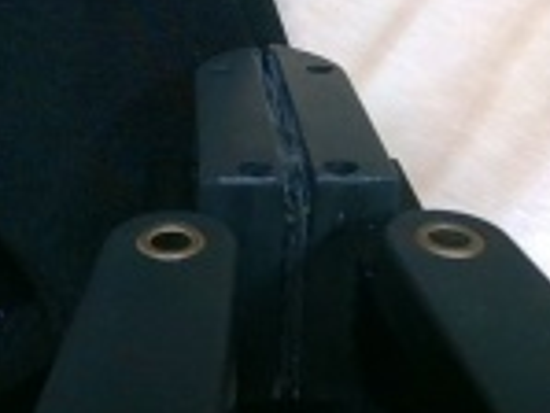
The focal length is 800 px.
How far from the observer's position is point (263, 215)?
0.276 ft

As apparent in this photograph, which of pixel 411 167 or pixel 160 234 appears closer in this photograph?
pixel 160 234

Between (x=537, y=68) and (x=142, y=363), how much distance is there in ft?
0.29

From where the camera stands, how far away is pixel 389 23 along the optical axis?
123mm

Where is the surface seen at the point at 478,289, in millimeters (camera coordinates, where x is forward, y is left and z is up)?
(72, -17, -7)

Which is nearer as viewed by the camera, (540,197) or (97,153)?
(97,153)

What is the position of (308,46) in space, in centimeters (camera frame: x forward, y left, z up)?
(11.4, -0.5, 2.3)

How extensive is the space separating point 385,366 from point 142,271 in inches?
0.99

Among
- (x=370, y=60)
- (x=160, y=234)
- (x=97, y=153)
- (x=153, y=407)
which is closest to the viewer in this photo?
(x=153, y=407)

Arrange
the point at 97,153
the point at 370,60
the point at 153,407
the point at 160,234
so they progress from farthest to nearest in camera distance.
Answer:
the point at 370,60
the point at 97,153
the point at 160,234
the point at 153,407

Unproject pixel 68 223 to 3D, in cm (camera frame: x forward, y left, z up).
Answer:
(9.9, 2.6, -0.2)

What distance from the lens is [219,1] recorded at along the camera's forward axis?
4.15 inches

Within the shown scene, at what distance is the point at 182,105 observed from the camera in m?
0.10

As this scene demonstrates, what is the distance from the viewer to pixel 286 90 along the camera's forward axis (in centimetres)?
9.9

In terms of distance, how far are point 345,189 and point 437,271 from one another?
14 mm

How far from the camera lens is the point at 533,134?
123 mm

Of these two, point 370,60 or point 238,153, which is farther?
point 370,60

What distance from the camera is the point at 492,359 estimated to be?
63 mm

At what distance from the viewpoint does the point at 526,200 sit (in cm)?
12.1

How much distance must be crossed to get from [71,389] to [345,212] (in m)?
0.04

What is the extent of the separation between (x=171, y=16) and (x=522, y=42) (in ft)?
0.18

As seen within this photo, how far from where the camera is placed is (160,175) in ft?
0.33
